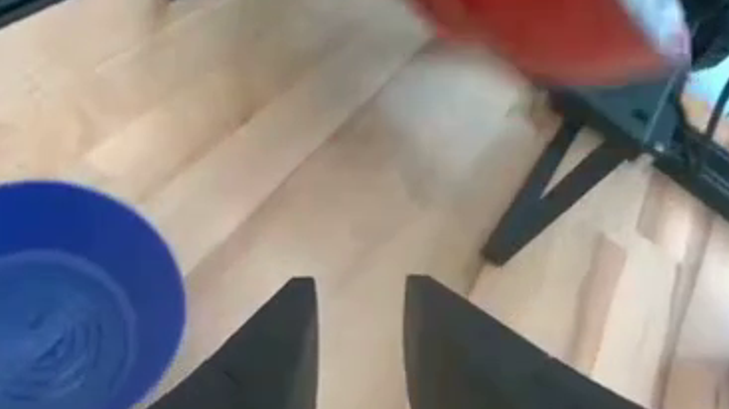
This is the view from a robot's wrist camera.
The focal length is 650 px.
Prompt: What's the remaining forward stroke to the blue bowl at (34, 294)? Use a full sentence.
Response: Measured along the approach axis, the fingertips are short of the blue bowl at (34, 294) by 17.9 cm.

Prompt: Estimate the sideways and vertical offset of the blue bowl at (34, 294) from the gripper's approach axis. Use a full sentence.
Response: The in-plane displacement from the gripper axis to the blue bowl at (34, 294) amounts to 14.0 cm to the left and 9.9 cm down.

